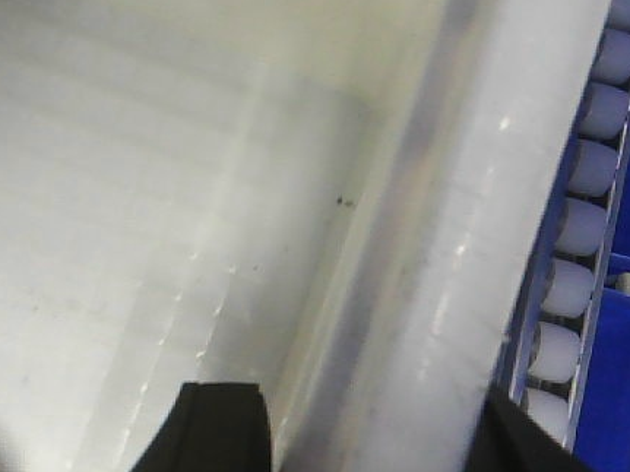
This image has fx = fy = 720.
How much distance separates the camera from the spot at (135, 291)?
30.4 centimeters or so.

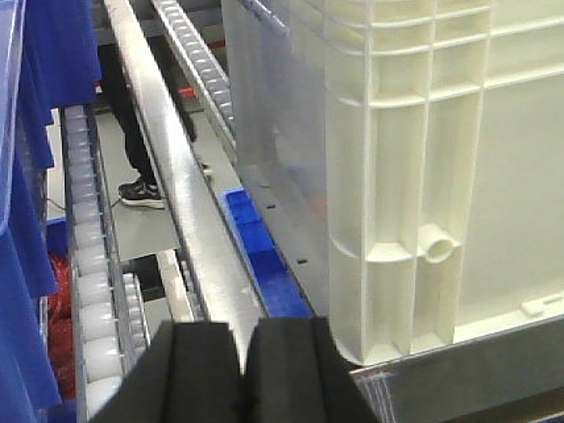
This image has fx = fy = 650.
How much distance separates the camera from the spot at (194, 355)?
10.2 centimeters or so.

